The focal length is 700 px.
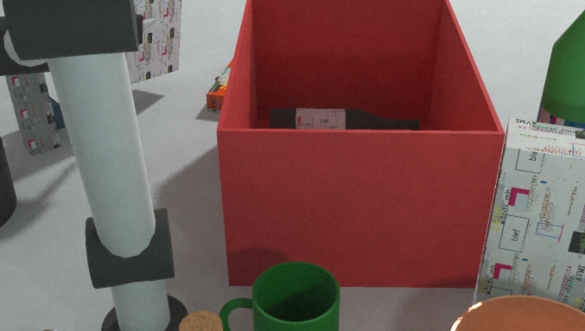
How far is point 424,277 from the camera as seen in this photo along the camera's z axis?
32.77 inches

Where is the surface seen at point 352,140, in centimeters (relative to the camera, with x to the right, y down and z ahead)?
(6.2, -2.6, 72.6)

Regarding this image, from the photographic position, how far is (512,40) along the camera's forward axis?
1442mm

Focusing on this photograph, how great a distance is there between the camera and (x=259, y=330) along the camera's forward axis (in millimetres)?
689

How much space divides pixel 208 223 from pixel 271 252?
0.161 metres

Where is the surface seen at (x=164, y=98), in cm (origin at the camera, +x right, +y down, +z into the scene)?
(-22.6, -11.9, 124.3)

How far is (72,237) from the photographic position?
36.55 inches

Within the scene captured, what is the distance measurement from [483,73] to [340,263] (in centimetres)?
64.8

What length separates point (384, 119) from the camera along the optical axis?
1079 millimetres

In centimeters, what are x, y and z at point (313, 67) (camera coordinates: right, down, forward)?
(3.3, -15.6, 111.6)

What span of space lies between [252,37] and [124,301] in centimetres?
50.9

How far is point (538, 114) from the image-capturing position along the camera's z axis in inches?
35.82

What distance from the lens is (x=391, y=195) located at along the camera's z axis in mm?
765

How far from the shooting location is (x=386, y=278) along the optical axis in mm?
835

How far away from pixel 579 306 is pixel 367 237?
0.260m

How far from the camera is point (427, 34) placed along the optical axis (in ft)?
3.534
